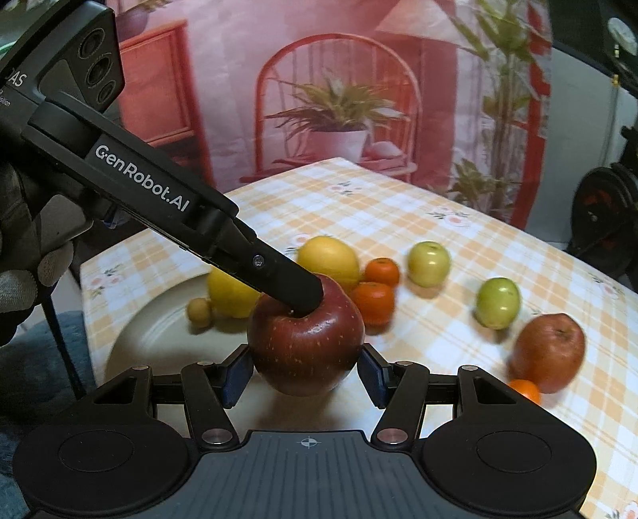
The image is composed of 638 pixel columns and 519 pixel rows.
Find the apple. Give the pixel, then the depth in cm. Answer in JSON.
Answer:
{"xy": [304, 343], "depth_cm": 11.4}

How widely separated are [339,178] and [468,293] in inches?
14.17

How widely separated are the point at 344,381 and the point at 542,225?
4.937 ft

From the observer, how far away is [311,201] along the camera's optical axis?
0.472 metres

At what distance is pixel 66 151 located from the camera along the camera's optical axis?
6.0 cm

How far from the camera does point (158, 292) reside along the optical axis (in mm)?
317

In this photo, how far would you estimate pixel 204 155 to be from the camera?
0.654 m

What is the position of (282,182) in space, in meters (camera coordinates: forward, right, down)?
(0.551, -0.043, -0.187)

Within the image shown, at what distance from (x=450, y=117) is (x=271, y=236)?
2.041 ft

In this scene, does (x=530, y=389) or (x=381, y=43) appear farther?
(x=381, y=43)

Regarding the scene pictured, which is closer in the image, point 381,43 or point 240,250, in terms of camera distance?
point 240,250

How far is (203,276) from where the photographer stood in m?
0.289

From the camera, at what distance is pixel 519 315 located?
0.796 feet

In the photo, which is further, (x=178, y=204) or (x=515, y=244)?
(x=515, y=244)

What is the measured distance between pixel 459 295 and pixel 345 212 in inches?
8.49

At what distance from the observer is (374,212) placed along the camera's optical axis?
0.426m

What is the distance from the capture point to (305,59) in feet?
1.761

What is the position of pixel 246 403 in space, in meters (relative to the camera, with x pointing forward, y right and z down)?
(0.203, -0.043, 0.091)
